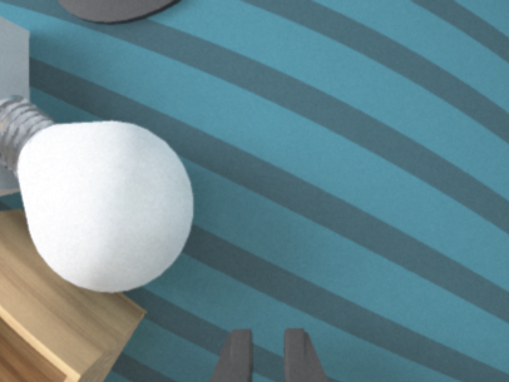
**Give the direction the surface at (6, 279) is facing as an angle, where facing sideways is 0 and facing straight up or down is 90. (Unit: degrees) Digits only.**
0

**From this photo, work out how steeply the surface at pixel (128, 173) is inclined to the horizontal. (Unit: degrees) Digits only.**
43

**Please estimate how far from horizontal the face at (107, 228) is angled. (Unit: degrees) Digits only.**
24

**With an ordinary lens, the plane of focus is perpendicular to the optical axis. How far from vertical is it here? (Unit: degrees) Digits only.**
85

